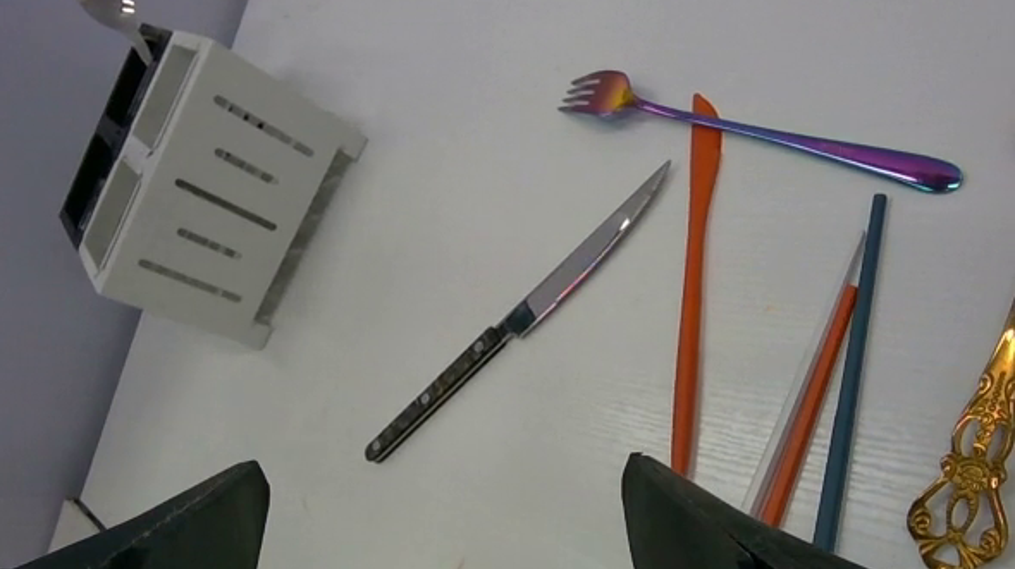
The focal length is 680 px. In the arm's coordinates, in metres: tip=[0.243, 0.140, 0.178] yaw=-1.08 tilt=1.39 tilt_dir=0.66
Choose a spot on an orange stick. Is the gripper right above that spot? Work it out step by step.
Orange stick: pixel (692, 279)
Where the gripper would land: (739, 567)
Gap right in the picture ~ 0.006 m (measured in the arm's xy plane; from this camera angle, the point appears left of the landing spot)
Gap up in the picture ~ 0.120 m
Picture right, in the arm's axes = (cos(yaw), sin(yaw)) = (cos(-1.08), sin(-1.08)) = (0.471, -0.882)
Picture up, in the arm's axes = (-sin(yaw), cos(yaw)) = (0.882, 0.471)
Move = gap right * picture right + gap up * picture up = 0.006 * (0.471, -0.882) + 0.120 * (0.882, 0.471) = (0.109, 0.051) m
New position = tip + move = (0.243, 0.140) + (0.109, 0.051) = (0.352, 0.191) m
Length of the move = sqrt(0.109**2 + 0.051**2) = 0.120 m
Lined up (within 0.02 m)? 0.120 >= 0.02, so no
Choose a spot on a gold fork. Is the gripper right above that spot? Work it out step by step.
Gold fork: pixel (974, 466)
Where the gripper would land: (739, 567)
Gap right in the picture ~ 0.080 m
Gap up in the picture ~ 0.018 m
Picture right, in the arm's axes = (cos(yaw), sin(yaw)) = (cos(-1.08), sin(-1.08)) = (0.471, -0.882)
Picture up, in the arm's axes = (-sin(yaw), cos(yaw)) = (0.882, 0.471)
Move = gap right * picture right + gap up * picture up = 0.080 * (0.471, -0.882) + 0.018 * (0.882, 0.471) = (0.054, -0.062) m
New position = tip + move = (0.243, 0.140) + (0.054, -0.062) = (0.297, 0.078) m
Length of the move = sqrt(0.054**2 + (-0.062)**2) = 0.082 m
Lined up (within 0.02 m)? 0.082 >= 0.02, so no
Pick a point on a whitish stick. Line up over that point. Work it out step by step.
Whitish stick: pixel (787, 418)
Where the gripper would land: (739, 567)
Gap right in the picture ~ 0.029 m
Gap up in the picture ~ 0.050 m
Picture right, in the arm's axes = (cos(yaw), sin(yaw)) = (cos(-1.08), sin(-1.08)) = (0.471, -0.882)
Picture up, in the arm's axes = (-sin(yaw), cos(yaw)) = (0.882, 0.471)
Move = gap right * picture right + gap up * picture up = 0.029 * (0.471, -0.882) + 0.050 * (0.882, 0.471) = (0.058, -0.002) m
New position = tip + move = (0.243, 0.140) + (0.058, -0.002) = (0.301, 0.138) m
Length of the move = sqrt(0.058**2 + (-0.002)**2) = 0.058 m
Lined up before the move (within 0.02 m)? 0.058 >= 0.02, so no
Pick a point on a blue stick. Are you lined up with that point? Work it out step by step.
Blue stick: pixel (852, 382)
Where the gripper would land: (739, 567)
Gap right in the picture ~ 0.054 m
Gap up in the picture ~ 0.056 m
Picture right, in the arm's axes = (cos(yaw), sin(yaw)) = (cos(-1.08), sin(-1.08)) = (0.471, -0.882)
Picture up, in the arm's axes = (-sin(yaw), cos(yaw)) = (0.882, 0.471)
Move = gap right * picture right + gap up * picture up = 0.054 * (0.471, -0.882) + 0.056 * (0.882, 0.471) = (0.075, -0.021) m
New position = tip + move = (0.243, 0.140) + (0.075, -0.021) = (0.318, 0.119) m
Length of the move = sqrt(0.075**2 + (-0.021)**2) = 0.078 m
Lined up (within 0.02 m)? 0.078 >= 0.02, so no
